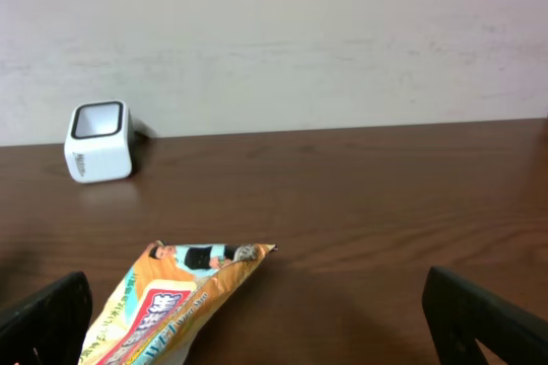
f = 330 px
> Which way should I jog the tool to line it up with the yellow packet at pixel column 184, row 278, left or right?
Left, no doubt.
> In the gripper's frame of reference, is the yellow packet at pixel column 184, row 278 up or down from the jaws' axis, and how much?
It's 10.1 centimeters down.
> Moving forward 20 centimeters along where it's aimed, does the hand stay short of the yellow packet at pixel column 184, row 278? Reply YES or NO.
NO
